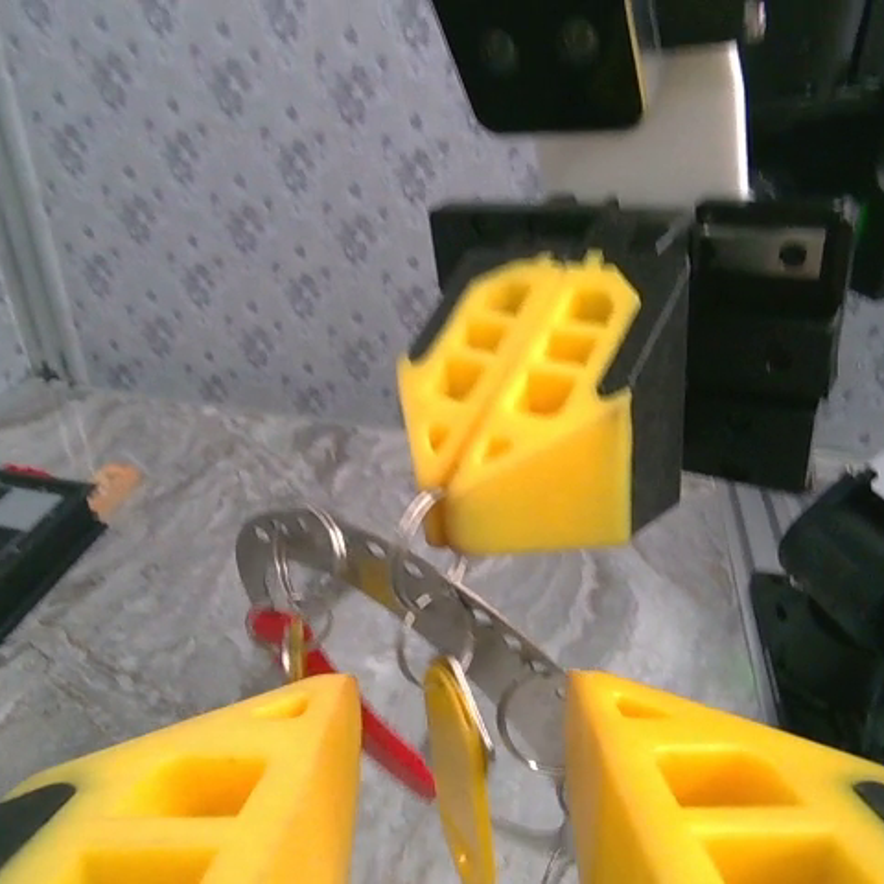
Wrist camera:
Are my fingertips within 2.2cm of the perforated metal strip at (x=466, y=617)? Format: JSON
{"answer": false}

